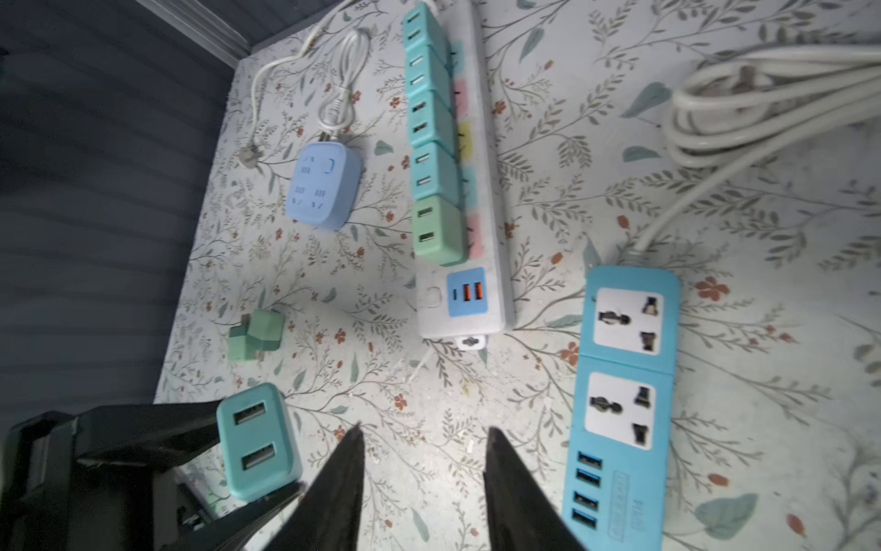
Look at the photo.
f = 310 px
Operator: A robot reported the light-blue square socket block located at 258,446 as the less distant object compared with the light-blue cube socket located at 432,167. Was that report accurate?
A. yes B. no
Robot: A.
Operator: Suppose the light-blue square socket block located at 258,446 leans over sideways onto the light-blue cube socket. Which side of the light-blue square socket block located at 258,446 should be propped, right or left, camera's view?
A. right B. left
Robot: A.
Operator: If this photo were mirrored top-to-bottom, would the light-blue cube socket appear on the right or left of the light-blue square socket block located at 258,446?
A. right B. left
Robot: A.
